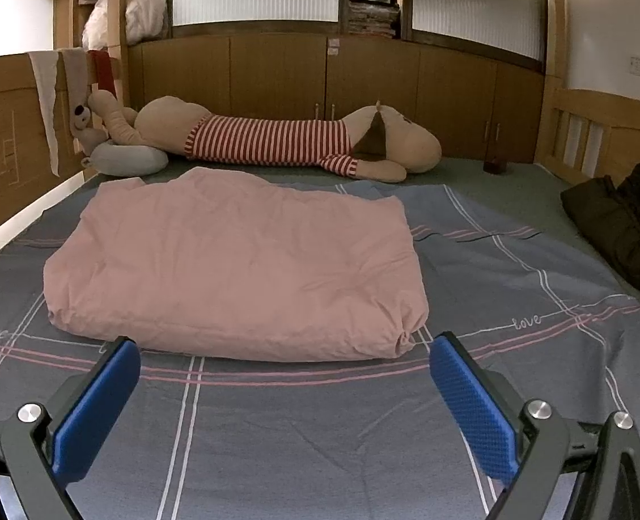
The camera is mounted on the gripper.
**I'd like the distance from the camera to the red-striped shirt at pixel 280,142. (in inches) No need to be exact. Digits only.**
42

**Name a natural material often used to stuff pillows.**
Down feathers

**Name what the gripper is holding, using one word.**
Nothing

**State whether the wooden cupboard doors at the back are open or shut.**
The wooden cupboard doors are shut.

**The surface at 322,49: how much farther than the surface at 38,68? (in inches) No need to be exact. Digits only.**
22

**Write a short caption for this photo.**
A folded pink quilt rests on a bed in front of a large plush toy lying on its side.

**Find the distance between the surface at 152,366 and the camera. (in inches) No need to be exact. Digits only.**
16

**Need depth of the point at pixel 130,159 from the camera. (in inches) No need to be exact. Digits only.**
37

